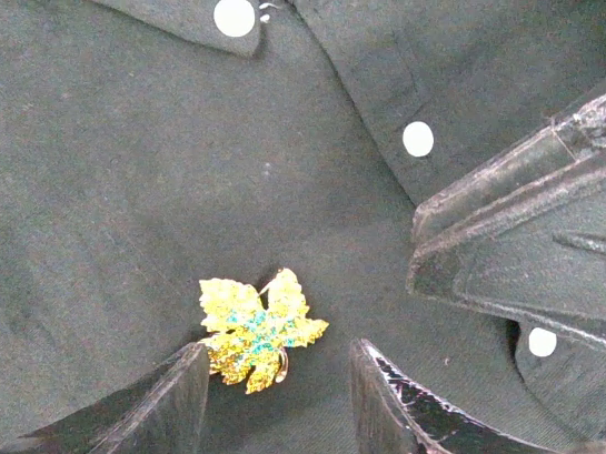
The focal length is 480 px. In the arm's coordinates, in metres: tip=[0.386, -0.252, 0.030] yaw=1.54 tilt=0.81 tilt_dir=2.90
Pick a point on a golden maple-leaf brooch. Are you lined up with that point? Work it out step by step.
Golden maple-leaf brooch: pixel (256, 331)
Going straight down, the gripper lands at: (277, 348)
Error right in the picture ≈ -0.006 m
Error up in the picture ≈ 0.006 m
Picture right, in the arm's axes = (cos(yaw), sin(yaw)) = (cos(1.54), sin(1.54)) = (0.031, 1.000)
Picture up, in the arm's axes = (-sin(yaw), cos(yaw)) = (-1.000, 0.031)
Move = error right × picture right + error up × picture up = -0.006 × (0.031, 1.000) + 0.006 × (-1.000, 0.031) = (-0.006, -0.006) m
Goal = tip + move = (0.386, -0.252) + (-0.006, -0.006) = (0.380, -0.258) m
Distance to move = √((-0.006)² + (-0.006)²) = 0.008 m
Lined up (within 0.02 m)? 0.008 < 0.02, so yes
